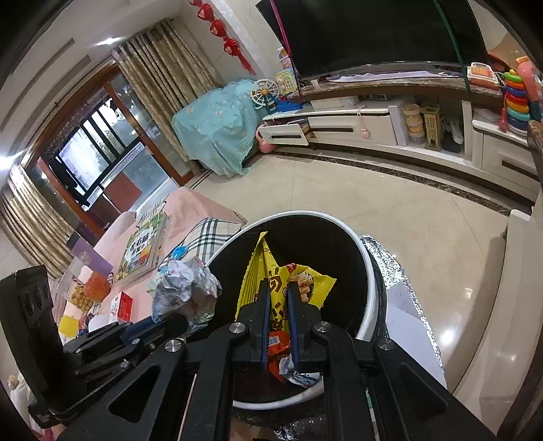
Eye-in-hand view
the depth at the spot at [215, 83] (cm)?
207.6 centimeters
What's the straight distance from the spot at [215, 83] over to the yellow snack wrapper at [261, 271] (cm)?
283.8 centimeters
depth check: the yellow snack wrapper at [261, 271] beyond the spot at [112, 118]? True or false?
false
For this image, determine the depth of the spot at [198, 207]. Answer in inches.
22.7 inches
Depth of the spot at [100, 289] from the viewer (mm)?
417 millimeters
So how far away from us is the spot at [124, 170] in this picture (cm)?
292.9 centimeters
